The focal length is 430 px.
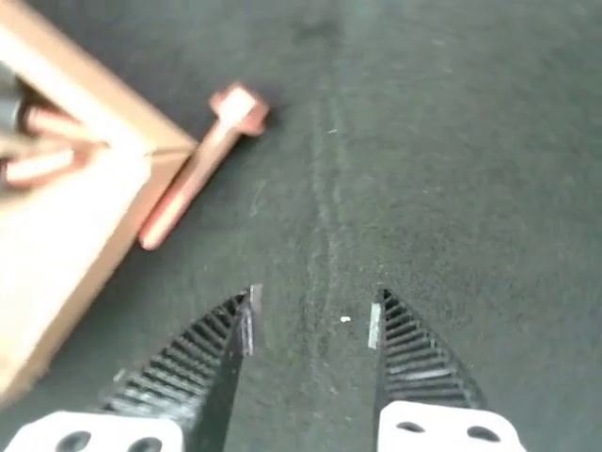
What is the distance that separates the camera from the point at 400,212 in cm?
16.8

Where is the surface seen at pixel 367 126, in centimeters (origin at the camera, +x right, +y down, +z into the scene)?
(2.8, -3.5, 16.0)

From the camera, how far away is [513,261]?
0.17 metres

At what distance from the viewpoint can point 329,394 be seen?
198mm

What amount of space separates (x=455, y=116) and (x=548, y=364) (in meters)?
0.11

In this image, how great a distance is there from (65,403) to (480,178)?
233mm

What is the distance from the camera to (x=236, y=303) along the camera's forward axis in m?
0.12

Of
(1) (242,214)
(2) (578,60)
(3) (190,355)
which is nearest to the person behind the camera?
(3) (190,355)

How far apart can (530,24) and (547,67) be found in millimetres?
15

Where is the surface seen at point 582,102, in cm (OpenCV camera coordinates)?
(9.9, -4.0, 14.5)

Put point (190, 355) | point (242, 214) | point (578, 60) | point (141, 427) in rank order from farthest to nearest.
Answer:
1. point (242, 214)
2. point (578, 60)
3. point (190, 355)
4. point (141, 427)

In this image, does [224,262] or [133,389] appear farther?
[224,262]

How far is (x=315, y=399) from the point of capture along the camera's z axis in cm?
20.0

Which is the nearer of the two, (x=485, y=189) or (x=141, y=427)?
(x=141, y=427)

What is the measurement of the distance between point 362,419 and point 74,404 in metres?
0.15

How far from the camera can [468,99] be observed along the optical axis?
15.1 cm

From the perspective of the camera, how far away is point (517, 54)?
0.14 m

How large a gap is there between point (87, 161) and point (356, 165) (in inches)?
4.28

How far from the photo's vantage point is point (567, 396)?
0.18 meters

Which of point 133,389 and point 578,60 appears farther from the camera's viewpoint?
point 578,60

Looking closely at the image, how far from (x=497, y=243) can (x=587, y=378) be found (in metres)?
0.07

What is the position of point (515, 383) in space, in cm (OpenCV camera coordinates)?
(9.4, 6.9, 18.1)

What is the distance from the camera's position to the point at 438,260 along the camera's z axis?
171 mm
